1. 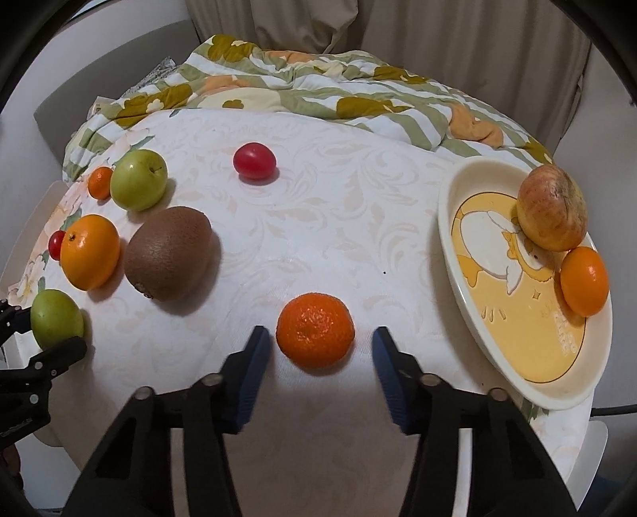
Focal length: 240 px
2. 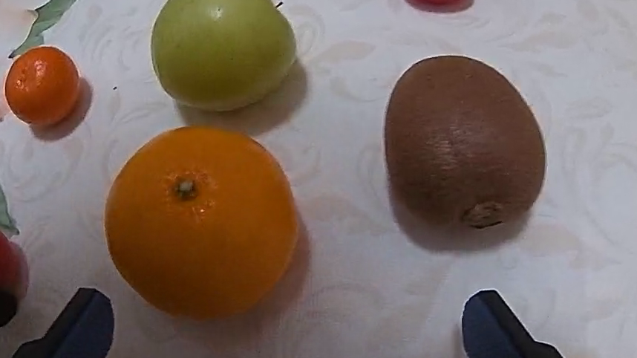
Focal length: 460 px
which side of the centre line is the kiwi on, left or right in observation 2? Right
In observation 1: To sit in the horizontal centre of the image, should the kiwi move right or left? Right
